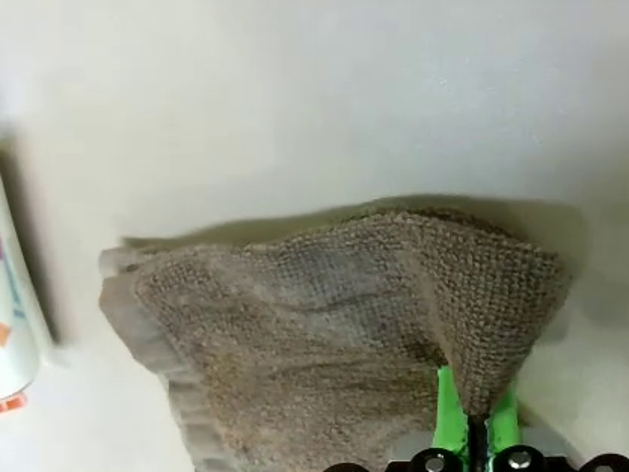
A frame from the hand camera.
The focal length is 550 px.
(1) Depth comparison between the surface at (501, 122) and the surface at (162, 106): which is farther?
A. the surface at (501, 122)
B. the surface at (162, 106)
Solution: B
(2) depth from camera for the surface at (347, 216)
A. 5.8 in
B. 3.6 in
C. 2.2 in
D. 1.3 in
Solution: A
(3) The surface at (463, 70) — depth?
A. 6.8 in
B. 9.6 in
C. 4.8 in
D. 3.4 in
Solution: C
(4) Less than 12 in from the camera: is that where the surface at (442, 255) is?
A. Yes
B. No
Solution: A
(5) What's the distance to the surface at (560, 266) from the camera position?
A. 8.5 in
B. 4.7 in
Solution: B
